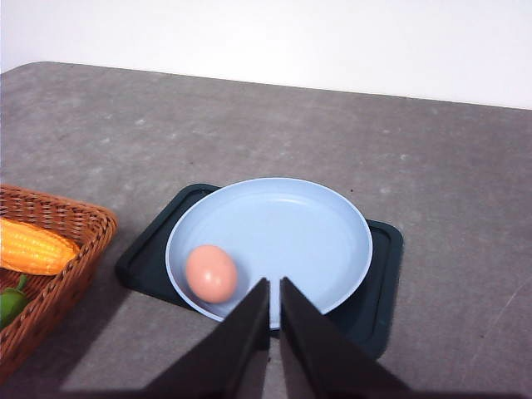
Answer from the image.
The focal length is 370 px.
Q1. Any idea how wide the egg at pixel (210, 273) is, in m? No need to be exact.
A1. It measures about 0.04 metres.

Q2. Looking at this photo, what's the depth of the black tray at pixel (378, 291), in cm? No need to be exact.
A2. Approximately 35 centimetres.

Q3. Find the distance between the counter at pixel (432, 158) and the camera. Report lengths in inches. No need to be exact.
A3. 21 inches from the camera.

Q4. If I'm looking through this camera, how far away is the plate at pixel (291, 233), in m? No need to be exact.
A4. I'd estimate 0.40 metres.

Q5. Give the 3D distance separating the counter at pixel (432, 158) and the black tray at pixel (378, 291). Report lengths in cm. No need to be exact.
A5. Straight line: 25 centimetres.

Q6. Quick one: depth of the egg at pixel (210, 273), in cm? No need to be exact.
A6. The egg at pixel (210, 273) sits about 32 centimetres away.

